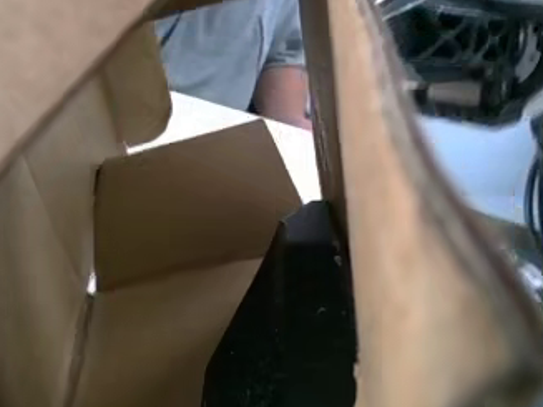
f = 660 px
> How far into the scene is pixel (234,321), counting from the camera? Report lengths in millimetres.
71 mm.
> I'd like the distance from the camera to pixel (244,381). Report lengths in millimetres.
65 mm.
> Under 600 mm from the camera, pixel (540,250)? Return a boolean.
True
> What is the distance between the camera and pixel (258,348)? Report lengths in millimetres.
67 mm.
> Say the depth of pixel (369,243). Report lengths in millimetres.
61 mm.
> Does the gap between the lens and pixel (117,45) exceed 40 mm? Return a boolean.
True
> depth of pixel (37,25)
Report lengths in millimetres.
64 mm.
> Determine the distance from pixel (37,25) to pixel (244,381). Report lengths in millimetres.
40 mm.
